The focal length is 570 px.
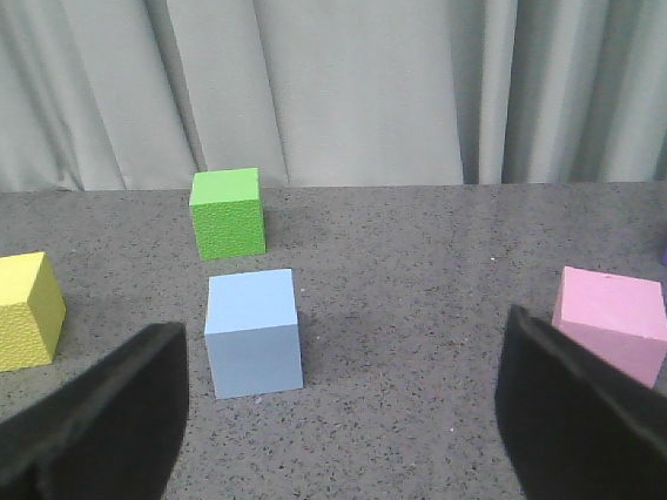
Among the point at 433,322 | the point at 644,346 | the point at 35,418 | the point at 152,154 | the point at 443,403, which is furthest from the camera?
the point at 152,154

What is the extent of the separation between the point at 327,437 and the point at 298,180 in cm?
34.2

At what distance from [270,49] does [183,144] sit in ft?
0.461

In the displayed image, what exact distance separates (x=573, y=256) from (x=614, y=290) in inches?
5.38

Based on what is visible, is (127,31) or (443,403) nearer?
(443,403)

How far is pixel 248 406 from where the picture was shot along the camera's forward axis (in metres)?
0.399

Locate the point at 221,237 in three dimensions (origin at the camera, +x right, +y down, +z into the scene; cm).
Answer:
(-10.3, -1.1, 52.8)

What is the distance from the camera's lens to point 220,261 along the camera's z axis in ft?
1.765

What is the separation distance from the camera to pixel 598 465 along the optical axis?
0.081 metres

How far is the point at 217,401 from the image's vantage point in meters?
0.403

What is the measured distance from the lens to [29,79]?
0.605 m

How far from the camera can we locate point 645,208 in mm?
581

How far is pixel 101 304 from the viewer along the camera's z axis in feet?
1.619

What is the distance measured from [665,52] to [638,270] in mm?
224

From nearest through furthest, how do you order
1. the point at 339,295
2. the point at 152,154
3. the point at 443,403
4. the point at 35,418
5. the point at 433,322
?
the point at 35,418 → the point at 443,403 → the point at 433,322 → the point at 339,295 → the point at 152,154

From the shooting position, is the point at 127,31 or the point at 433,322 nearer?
the point at 433,322

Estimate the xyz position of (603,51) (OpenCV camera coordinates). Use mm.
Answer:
(282, -208, 594)

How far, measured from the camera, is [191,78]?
1.846 ft

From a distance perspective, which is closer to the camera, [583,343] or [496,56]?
[583,343]

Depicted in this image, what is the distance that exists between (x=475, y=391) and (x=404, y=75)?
1.064 feet

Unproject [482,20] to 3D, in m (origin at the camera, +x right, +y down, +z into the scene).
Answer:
(0.146, -0.226, 0.558)

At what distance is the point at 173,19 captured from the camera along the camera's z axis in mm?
528

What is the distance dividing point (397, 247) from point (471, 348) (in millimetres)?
140
